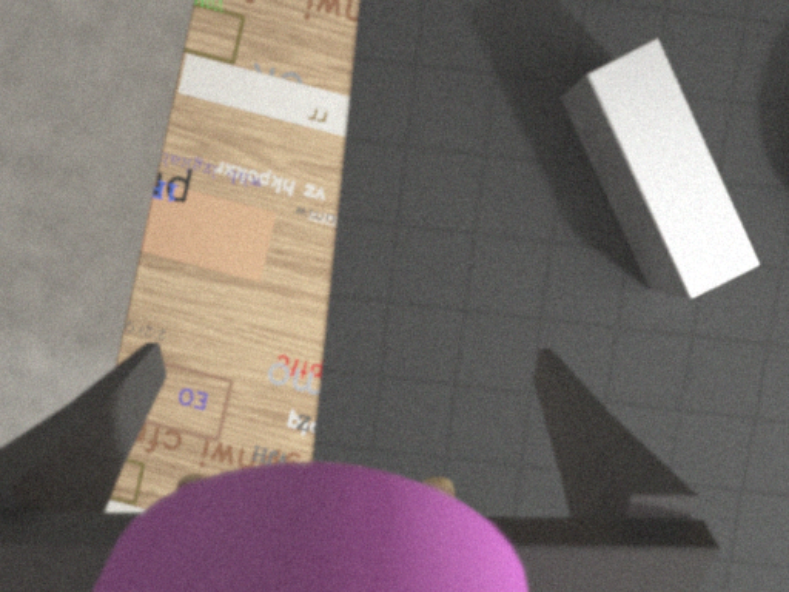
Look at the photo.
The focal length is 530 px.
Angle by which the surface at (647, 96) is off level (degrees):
0
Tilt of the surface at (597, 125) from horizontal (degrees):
90
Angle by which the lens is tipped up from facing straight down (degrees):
5
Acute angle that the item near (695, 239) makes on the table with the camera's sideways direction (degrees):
63
